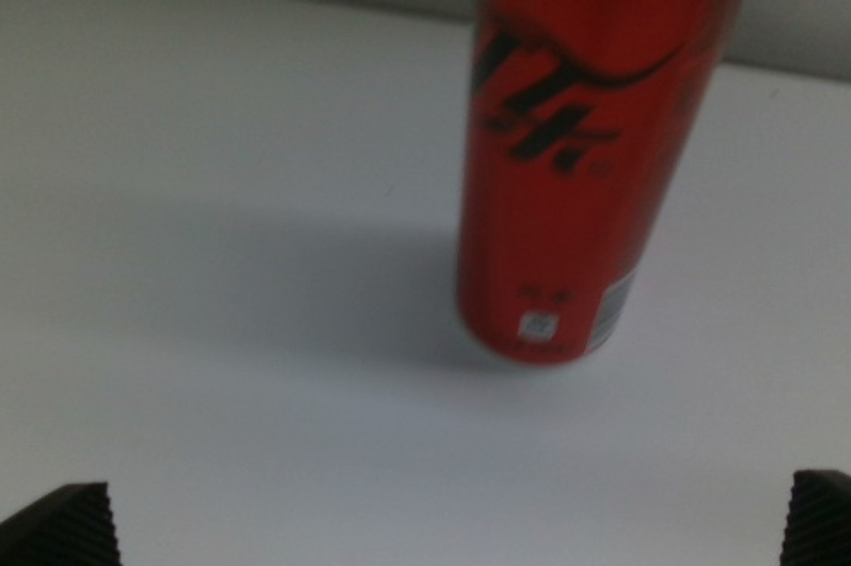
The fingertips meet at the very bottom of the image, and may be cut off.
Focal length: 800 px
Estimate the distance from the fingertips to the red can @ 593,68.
About 96 millimetres

